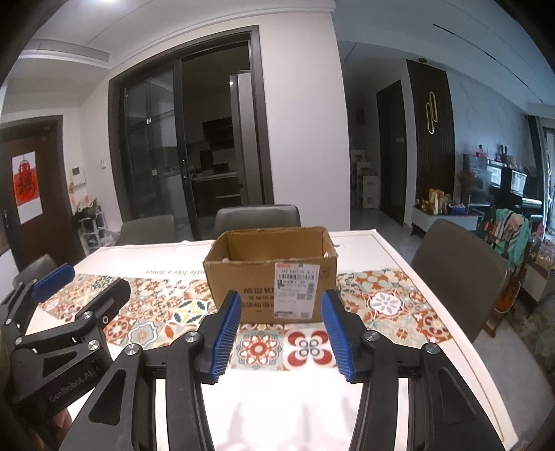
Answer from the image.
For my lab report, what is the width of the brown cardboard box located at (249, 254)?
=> Around 0.227 meters, I'd say.
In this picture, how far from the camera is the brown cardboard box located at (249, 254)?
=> 0.504 meters.
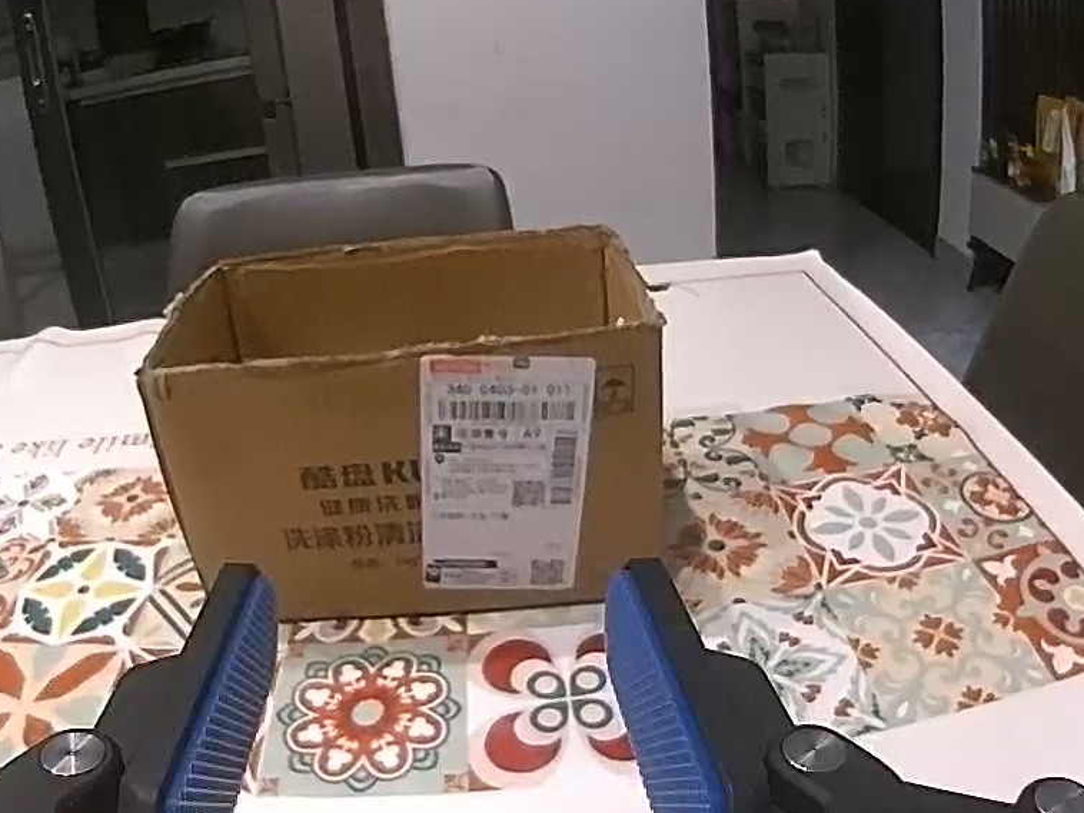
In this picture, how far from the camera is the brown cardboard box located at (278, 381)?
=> 0.374 meters.
